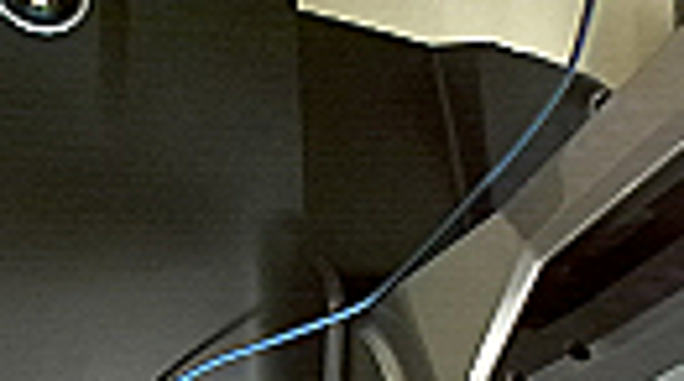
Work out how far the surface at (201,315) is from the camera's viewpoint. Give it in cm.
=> 28.2 cm
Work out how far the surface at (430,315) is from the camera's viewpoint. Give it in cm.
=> 28.5 cm
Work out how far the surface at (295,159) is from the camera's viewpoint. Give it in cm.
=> 33.4 cm
